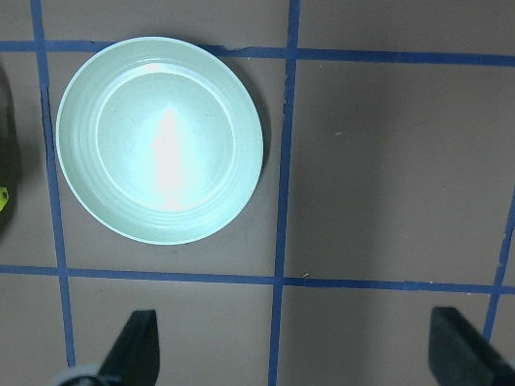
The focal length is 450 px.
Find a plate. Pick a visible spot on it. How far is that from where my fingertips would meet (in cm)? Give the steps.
Where the fingertips would meet: at (293, 317), depth ≈ 15.9 cm
Plate: at (161, 141), depth ≈ 44.6 cm
Ahead = object depth - fingertip depth = 44.6 - 15.9 = 28.7 cm
Right of the fingertips ≈ -10.9 cm
Down from the fingertips ≈ -10.3 cm
Straight-line distance = sqrt(ahead^2 + right^2 + down^2) = sqrt(28.7^2 + (-10.9)^2 + (-10.3)^2) = 32.4 cm
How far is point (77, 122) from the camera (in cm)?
43.1
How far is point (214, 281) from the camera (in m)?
0.497
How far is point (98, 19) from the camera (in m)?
0.418
